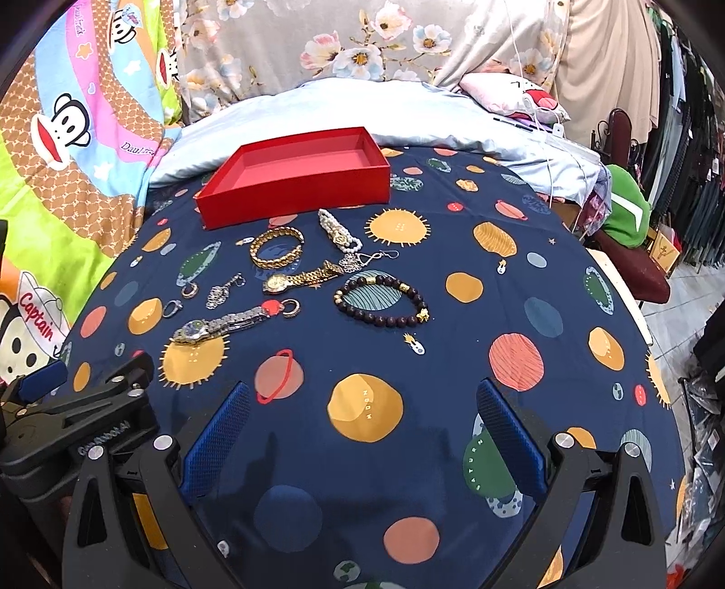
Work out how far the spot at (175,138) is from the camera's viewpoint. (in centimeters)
62.7 centimetres.
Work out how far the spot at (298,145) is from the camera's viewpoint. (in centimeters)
46.1 centimetres.
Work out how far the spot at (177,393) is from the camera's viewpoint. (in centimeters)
17.2 centimetres.
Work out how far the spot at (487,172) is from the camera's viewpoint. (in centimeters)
41.7 centimetres.
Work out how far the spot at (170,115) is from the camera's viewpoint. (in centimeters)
69.1 centimetres.
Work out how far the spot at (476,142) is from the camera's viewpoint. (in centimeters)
48.1 centimetres.
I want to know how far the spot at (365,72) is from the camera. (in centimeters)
92.4 centimetres.
